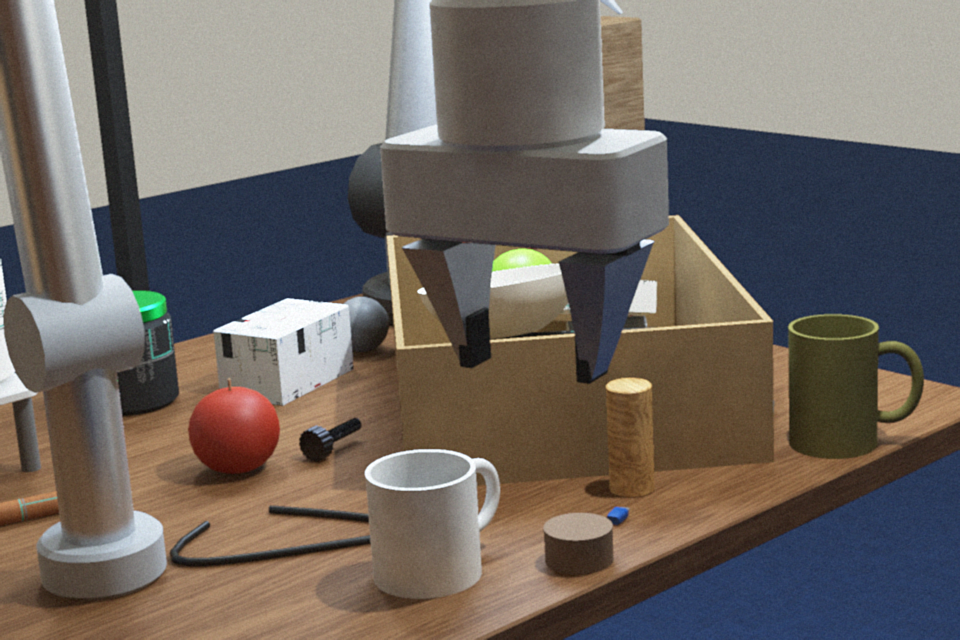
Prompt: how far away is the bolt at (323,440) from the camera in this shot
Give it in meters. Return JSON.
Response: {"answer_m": 1.40}

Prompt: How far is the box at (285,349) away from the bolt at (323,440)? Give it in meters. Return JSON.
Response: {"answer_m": 0.18}

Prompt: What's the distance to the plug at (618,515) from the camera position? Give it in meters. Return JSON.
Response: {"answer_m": 1.25}

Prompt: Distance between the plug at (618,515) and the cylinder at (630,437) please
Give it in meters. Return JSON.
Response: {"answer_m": 0.07}

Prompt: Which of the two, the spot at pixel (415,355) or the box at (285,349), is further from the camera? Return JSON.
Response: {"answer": "box at (285,349)"}

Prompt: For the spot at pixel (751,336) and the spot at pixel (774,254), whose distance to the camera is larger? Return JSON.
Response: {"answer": "spot at pixel (774,254)"}

